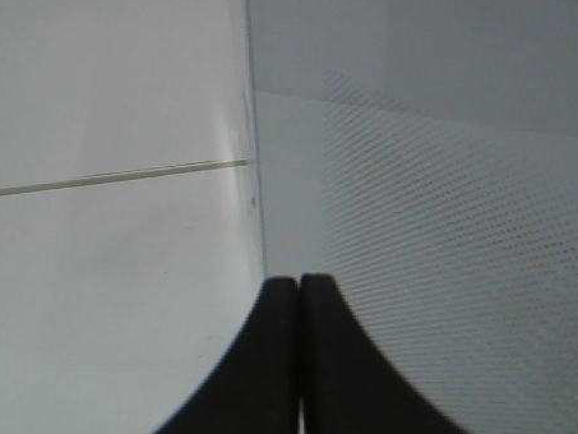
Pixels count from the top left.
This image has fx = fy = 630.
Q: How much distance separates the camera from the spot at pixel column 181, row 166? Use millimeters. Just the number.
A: 549
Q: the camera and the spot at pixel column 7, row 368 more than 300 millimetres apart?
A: yes
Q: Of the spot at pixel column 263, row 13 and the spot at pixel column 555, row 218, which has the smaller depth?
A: spot at pixel column 555, row 218
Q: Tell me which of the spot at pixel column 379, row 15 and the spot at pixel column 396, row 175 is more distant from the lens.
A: spot at pixel column 396, row 175
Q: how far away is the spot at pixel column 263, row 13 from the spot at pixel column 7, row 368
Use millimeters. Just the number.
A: 275
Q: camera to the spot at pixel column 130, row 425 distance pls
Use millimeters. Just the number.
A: 344
